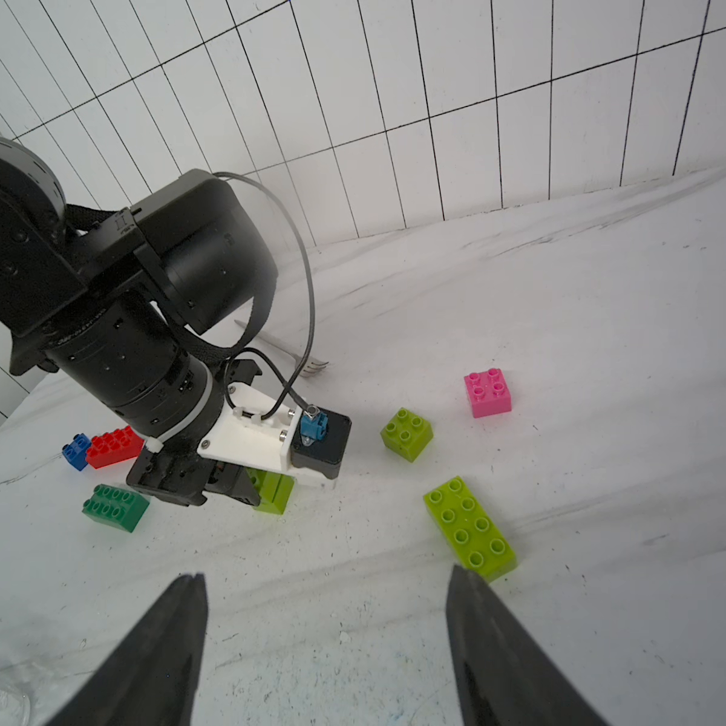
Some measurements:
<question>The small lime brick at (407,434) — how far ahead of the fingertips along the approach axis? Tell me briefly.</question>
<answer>About 22.4 cm along the axis.</answer>
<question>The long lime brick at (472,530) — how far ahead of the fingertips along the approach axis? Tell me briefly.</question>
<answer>About 14.0 cm along the axis.</answer>
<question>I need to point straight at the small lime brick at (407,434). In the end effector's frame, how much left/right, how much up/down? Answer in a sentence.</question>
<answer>Move 6.9 cm right and 11.9 cm down.</answer>
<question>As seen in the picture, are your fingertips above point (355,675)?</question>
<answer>Yes.</answer>
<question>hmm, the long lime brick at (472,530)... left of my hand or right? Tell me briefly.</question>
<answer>The long lime brick at (472,530)? right.</answer>
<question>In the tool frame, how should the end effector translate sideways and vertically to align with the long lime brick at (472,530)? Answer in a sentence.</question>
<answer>You'd move 10.1 cm right and 13.3 cm down.</answer>
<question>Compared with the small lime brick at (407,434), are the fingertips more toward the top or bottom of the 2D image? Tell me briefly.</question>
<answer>The fingertips are nearer the bottom of the 2D image than the small lime brick at (407,434).</answer>
